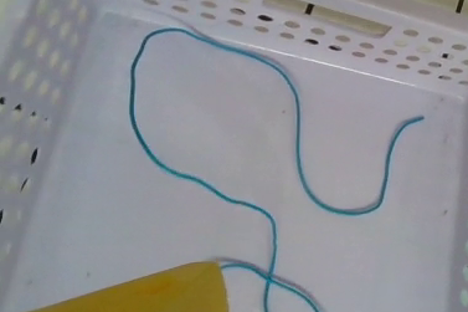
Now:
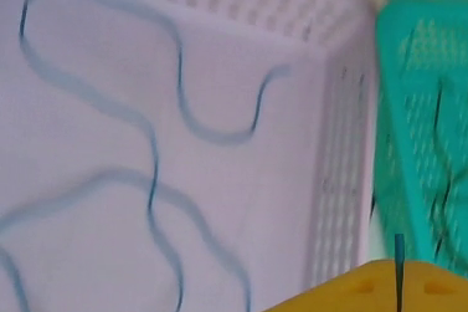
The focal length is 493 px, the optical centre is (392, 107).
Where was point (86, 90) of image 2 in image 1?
[193, 159]
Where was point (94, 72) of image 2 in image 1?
[202, 137]
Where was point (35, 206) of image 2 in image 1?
hidden
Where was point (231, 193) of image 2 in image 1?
[357, 280]
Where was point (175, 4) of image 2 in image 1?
[292, 47]
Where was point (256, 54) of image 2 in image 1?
[384, 102]
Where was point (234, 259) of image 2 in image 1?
out of view
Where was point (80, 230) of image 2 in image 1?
out of view
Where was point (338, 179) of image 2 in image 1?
out of view
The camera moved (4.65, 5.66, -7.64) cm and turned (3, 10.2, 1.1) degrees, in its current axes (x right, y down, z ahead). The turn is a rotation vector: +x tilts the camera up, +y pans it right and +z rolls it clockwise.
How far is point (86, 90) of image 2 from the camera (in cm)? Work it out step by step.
In image 1: (193, 159)
Lens distortion: small
With the camera's turn undone = (193, 159) rotated by (-3, -10.2, -1.1) degrees = (81, 197)
Parallax in y = 197 − 90 = 107 px
Pixels from centre = 197 − 107 = 90 px
Depth = (focal length × move down − pixels from centre × move ahead) ÷ parallax = (493 × 5.66 − 90 × (-7.64)) ÷ 107 = (2790.38 − (-687.6)) ÷ 107 = 3477.98 ÷ 107 = 32.5 cm
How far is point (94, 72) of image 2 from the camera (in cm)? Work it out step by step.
In image 1: (202, 137)
Lens distortion: small
With the camera's turn undone = (202, 137) rotated by (-3, -10.2, -1.1) degrees = (92, 172)
Parallax in y = 172 − 72 = 100 px
Pixels from centre = 172 − 107 = 65 px
Depth = (focal length × move down − pixels from centre × move ahead) ÷ parallax = (493 × 5.66 − 65 × (-7.64)) ÷ 100 = (2790.38 − (-496.6)) ÷ 100 = 3286.98 ÷ 100 = 32.9 cm
